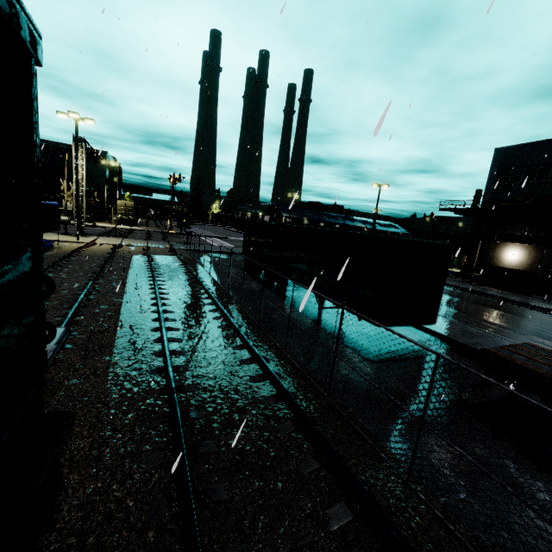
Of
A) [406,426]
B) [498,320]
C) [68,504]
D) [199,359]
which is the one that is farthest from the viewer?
[498,320]

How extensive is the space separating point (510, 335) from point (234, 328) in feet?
41.4

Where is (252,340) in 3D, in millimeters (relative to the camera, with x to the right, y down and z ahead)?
(-698, 1892, 8125)

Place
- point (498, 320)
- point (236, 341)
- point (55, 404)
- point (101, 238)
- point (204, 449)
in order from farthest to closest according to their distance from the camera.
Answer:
point (101, 238) → point (498, 320) → point (236, 341) → point (55, 404) → point (204, 449)

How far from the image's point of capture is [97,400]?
16.5 ft

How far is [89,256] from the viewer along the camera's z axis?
17.4 metres

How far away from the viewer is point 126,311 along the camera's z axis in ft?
30.8

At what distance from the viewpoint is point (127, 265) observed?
1664cm

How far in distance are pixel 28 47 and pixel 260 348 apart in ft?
22.5

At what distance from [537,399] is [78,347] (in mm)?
12163

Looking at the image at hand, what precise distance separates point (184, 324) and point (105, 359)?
8.39ft

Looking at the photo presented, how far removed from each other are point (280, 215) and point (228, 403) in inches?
2547

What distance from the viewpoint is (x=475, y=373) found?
10.8 feet

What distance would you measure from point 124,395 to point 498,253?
38701mm

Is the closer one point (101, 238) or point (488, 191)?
point (101, 238)

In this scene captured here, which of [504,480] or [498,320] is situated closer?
[504,480]

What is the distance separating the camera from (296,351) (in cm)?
880

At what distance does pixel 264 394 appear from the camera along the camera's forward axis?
18.5 feet

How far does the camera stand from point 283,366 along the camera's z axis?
693cm

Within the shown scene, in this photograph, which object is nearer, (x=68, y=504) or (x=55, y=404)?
(x=68, y=504)

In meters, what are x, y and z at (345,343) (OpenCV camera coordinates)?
(2.49, 2.43, 9.91)

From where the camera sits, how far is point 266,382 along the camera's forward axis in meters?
6.08

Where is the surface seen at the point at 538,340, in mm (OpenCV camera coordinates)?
(11820, 2892, 12422)
